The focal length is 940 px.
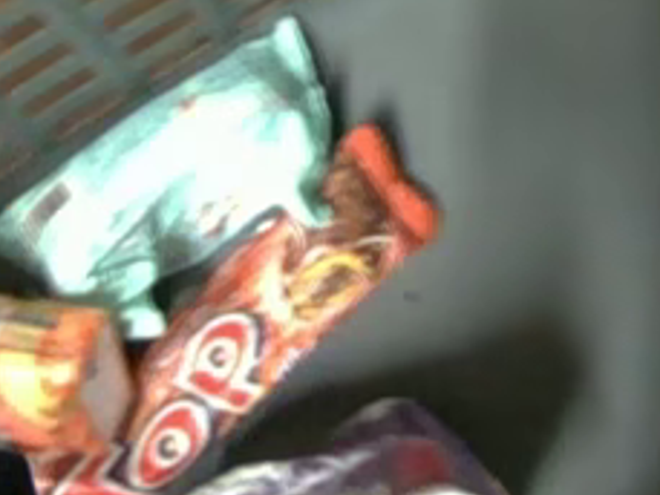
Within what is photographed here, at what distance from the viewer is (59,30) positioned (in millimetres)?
256

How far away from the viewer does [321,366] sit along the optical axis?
0.350m

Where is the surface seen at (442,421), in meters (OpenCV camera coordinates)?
(0.042, 0.064, 0.347)

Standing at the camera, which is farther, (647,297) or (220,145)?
(647,297)

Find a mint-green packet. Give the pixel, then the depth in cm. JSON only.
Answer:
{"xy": [171, 176], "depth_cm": 31.9}

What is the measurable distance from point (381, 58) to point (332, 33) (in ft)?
0.068

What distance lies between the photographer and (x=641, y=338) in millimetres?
347

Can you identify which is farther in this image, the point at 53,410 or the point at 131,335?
the point at 131,335

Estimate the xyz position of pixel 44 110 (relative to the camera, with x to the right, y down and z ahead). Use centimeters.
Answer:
(-8.3, -4.1, 29.1)

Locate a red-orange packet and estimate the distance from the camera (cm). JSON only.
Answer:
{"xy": [237, 355], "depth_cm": 34.8}

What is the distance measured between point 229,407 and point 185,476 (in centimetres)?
2.8

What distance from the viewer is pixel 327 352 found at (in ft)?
1.148

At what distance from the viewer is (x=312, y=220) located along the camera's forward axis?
13.31 inches

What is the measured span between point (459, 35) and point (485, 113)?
32 millimetres

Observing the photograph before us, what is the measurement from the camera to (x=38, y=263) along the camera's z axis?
32.9 cm

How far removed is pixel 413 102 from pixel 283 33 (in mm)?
54

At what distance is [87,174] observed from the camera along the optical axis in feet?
1.088

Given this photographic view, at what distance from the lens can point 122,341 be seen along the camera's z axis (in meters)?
0.342

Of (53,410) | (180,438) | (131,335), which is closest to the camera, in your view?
(53,410)
